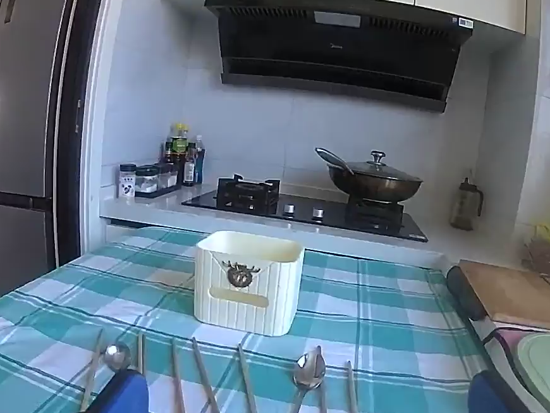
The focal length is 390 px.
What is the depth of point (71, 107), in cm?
92.8
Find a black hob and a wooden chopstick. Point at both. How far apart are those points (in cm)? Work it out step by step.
Black hob: at (237, 196), depth ≈ 126.1 cm
Wooden chopstick: at (251, 401), depth ≈ 43.5 cm
Offset in the image plane ≈ 40.2 cm
Depth offset = 126.1 - 43.5 = 82.6 cm
Straight-line distance = √(offset in the image plane² + depth offset²) = √(40.2² + 82.6²) = 91.9 cm
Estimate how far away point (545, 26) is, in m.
0.845
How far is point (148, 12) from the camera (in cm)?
105.3
